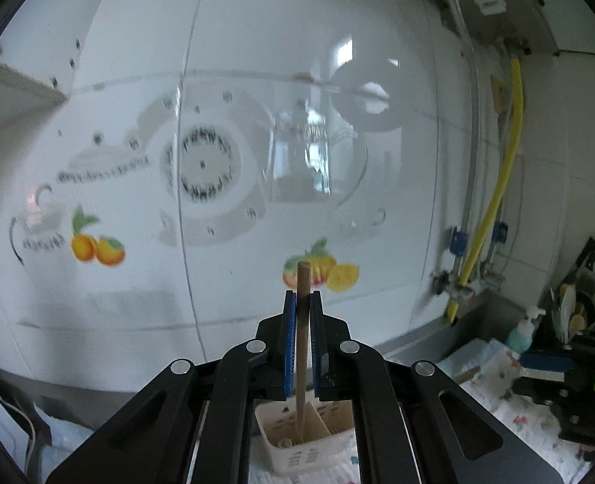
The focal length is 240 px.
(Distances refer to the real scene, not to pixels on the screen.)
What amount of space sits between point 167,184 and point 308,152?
0.450 feet

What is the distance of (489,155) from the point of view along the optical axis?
1.164ft

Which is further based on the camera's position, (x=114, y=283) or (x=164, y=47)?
(x=114, y=283)

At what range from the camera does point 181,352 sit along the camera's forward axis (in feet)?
0.788

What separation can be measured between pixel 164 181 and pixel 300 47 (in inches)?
7.36

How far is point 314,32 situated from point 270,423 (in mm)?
436

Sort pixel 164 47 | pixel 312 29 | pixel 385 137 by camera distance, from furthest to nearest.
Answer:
pixel 385 137
pixel 312 29
pixel 164 47

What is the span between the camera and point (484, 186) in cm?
37.0

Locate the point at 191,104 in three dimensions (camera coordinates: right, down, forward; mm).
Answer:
(-94, -120, 177)

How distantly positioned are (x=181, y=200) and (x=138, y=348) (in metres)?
0.180

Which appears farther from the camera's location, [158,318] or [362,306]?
[362,306]

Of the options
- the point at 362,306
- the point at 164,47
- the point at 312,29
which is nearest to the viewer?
the point at 164,47

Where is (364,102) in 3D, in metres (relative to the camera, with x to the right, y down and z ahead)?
(0.074, -0.156, 0.234)

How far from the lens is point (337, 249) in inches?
10.85

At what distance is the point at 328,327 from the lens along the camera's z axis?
0.092 meters

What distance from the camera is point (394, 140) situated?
0.263 meters

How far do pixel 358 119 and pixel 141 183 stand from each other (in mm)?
228

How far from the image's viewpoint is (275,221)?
0.239m

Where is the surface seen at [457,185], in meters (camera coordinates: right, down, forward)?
(0.261, -0.091, 0.331)

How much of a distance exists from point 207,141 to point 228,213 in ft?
0.226

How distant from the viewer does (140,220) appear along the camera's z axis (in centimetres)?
18.9

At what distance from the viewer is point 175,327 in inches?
9.06

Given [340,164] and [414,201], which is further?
[414,201]
